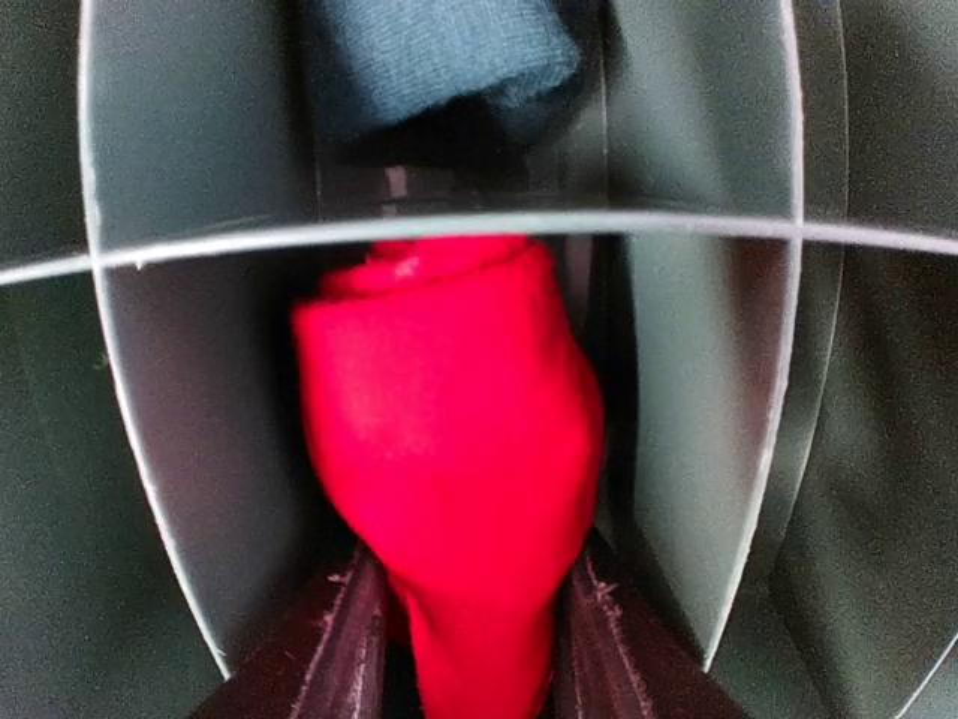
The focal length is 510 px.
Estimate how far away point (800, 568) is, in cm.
11.1
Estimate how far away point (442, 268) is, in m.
0.061
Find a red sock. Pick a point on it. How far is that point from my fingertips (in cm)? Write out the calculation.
Where the fingertips would meet: at (470, 543), depth ~ 8.1 cm
Red sock: at (451, 451), depth ~ 6.2 cm
Forward = object depth - fingertip depth = 6.2 - 8.1 = -1.9 cm
Right of the fingertips ~ -0.3 cm
Down from the fingertips ~ -1.9 cm
Distance = sqrt(forward**2 + right**2 + down**2) = sqrt((-1.9)**2 + (-0.3)**2 + (-1.9)**2) = 2.7 cm
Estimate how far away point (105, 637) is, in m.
0.089
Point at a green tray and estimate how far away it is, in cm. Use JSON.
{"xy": [719, 390], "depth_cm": 5.0}
